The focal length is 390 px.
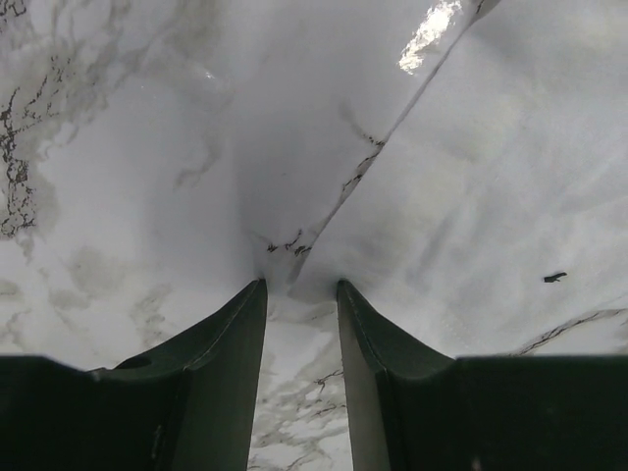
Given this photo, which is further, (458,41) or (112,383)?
(458,41)

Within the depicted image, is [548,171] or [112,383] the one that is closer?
[112,383]

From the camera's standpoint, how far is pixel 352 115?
10.7 centimetres

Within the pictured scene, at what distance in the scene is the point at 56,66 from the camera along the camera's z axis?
0.099m

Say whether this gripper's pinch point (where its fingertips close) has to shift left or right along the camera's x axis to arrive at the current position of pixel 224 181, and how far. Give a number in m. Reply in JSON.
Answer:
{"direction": "left", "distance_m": 0.023}

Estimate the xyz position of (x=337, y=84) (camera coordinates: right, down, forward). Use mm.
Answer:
(5, -41, 102)

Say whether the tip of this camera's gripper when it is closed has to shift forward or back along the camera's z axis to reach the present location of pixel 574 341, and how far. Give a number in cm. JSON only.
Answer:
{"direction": "forward", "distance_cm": 2.5}

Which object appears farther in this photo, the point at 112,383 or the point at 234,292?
the point at 234,292

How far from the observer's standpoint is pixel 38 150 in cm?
11.4

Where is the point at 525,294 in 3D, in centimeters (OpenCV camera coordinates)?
(8.4, 2.2, 15.3)

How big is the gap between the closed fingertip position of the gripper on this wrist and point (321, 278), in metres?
0.009

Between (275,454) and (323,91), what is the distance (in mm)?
242

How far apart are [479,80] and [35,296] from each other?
0.593 feet

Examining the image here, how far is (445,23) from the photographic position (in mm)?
92

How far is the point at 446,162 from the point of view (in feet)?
0.380

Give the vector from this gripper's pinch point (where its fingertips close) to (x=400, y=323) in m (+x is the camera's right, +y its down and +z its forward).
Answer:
(0.043, 0.017, 0.016)

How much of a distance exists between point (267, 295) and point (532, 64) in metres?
0.111

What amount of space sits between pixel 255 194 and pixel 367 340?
62mm

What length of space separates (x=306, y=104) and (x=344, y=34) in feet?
0.065

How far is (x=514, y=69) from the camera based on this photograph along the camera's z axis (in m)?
0.099

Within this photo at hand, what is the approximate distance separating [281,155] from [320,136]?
0.013 metres

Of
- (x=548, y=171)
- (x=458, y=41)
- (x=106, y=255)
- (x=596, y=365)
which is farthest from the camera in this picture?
(x=106, y=255)

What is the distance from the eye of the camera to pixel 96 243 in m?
0.138

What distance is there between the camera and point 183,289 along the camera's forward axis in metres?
0.153

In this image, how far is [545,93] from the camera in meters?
0.103

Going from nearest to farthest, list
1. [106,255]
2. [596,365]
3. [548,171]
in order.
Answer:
[596,365], [548,171], [106,255]

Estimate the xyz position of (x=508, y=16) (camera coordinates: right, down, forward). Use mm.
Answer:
(46, -54, 91)
